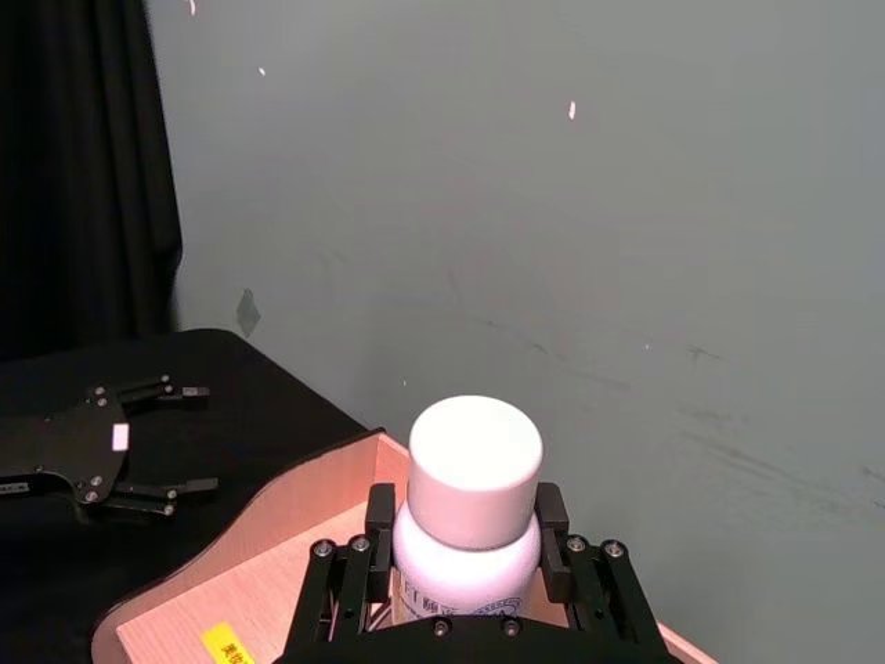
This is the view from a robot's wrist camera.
How wide is the white cap from the gripper's point of view? (Unit: centimeters) Format: JSON
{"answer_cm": 3.1}
